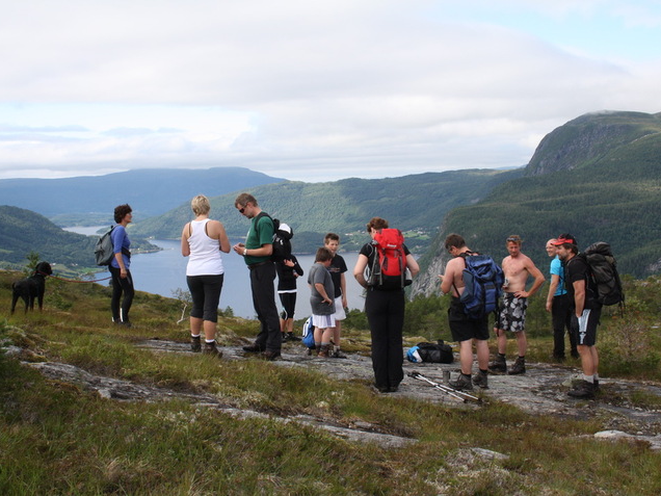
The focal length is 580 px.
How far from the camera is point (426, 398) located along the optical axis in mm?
8962

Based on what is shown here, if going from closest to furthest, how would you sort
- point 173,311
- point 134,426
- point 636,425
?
point 134,426 < point 636,425 < point 173,311

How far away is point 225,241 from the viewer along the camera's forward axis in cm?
991

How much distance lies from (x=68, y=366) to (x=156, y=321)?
30.8 feet

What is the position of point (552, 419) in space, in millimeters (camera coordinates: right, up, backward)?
(3209, -2480, -8329)

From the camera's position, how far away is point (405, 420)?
24.2ft

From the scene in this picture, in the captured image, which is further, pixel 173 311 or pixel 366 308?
pixel 173 311

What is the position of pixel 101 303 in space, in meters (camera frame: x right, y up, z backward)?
(-11.36, -2.73, -28.66)

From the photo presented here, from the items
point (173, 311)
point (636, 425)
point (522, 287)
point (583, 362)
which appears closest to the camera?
point (636, 425)

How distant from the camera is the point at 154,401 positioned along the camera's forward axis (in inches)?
234

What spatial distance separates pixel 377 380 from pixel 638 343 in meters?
6.76

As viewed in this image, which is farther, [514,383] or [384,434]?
[514,383]

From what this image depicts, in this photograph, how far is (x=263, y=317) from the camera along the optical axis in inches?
424

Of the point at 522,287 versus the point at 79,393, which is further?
the point at 522,287

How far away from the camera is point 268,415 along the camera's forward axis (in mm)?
6292

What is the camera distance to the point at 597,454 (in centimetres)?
616

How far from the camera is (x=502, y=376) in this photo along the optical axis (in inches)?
468

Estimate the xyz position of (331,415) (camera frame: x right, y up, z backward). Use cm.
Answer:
(1, -204, -704)

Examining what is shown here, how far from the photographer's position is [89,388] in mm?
6086

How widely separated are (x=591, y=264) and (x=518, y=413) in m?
2.97

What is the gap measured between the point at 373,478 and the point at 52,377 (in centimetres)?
355

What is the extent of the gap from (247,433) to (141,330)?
29.3 feet

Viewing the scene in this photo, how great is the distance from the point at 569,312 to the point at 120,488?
11.2m
